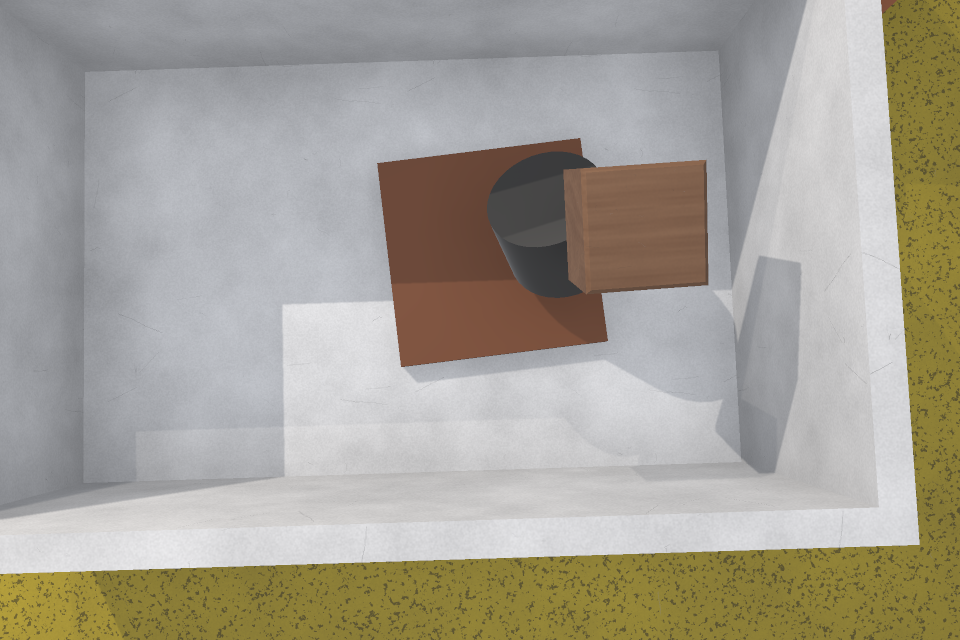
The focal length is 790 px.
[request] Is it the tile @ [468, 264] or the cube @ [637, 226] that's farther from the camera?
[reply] tile
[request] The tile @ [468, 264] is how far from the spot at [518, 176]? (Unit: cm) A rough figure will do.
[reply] 5
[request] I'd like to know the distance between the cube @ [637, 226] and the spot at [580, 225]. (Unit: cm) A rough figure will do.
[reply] 2
